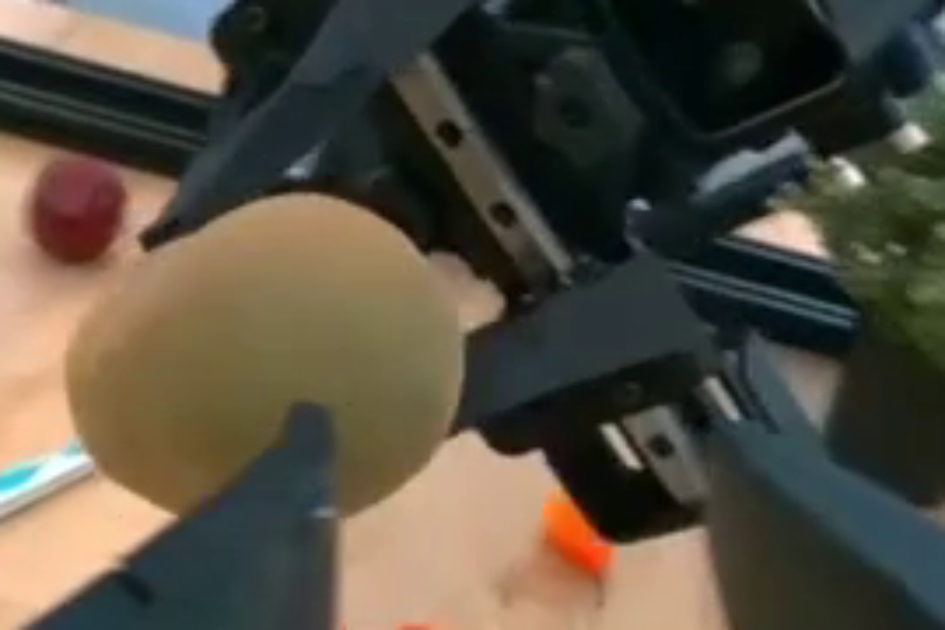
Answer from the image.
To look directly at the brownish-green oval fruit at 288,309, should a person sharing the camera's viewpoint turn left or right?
left

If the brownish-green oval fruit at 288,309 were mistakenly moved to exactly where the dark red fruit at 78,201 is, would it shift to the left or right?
left

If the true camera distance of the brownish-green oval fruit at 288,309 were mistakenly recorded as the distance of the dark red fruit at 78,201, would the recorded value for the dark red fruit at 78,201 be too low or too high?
too low

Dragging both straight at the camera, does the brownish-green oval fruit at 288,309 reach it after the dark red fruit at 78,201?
no

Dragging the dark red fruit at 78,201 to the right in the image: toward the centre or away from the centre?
toward the centre

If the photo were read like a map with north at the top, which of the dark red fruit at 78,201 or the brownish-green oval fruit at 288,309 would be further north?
the dark red fruit

